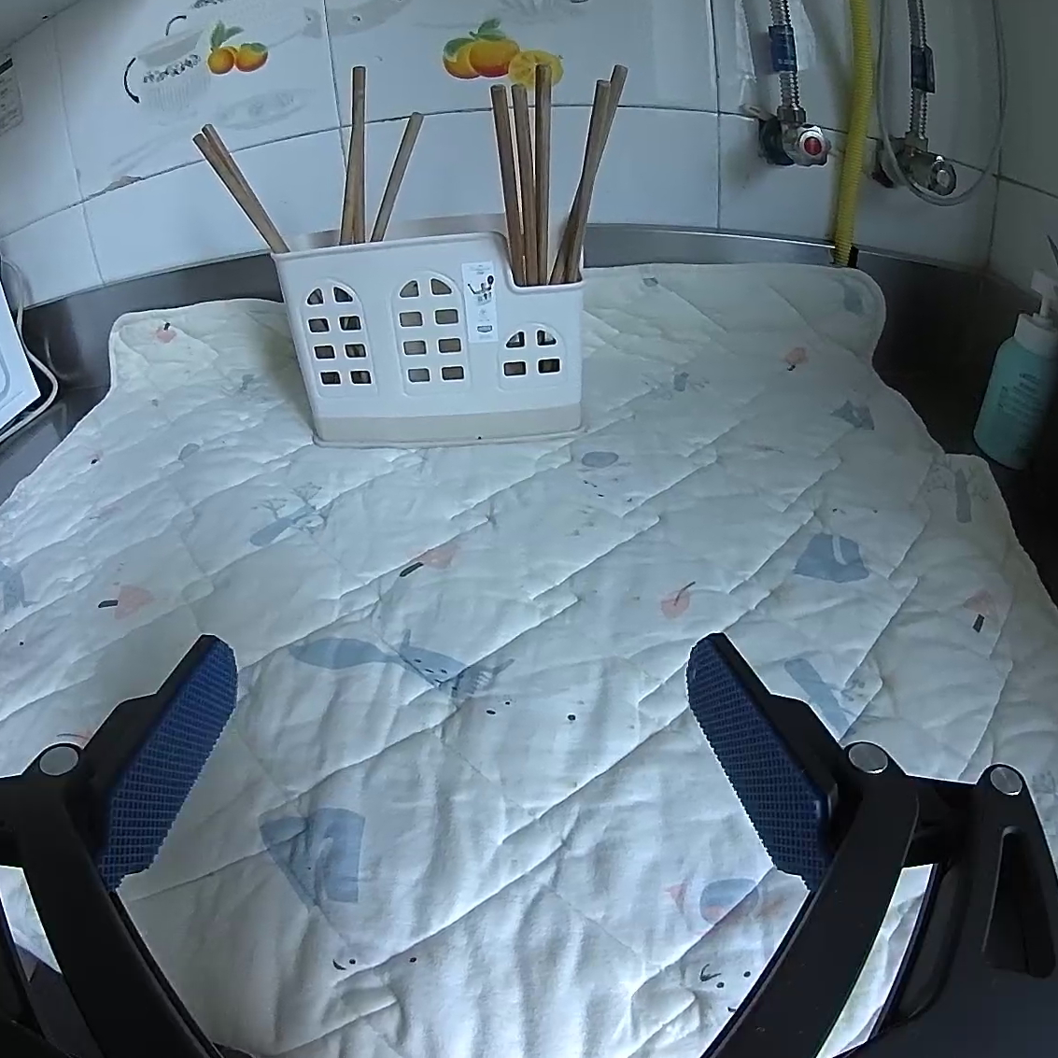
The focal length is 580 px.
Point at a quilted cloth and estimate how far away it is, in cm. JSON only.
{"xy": [461, 825], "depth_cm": 18.0}
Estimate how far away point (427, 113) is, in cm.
42.4
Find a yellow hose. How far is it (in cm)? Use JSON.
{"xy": [856, 147], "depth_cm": 34.5}
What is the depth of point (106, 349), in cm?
59.4
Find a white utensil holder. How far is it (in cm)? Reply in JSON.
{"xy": [404, 345], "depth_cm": 35.6}
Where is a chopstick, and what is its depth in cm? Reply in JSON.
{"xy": [207, 138], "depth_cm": 28.7}
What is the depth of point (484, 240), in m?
0.311
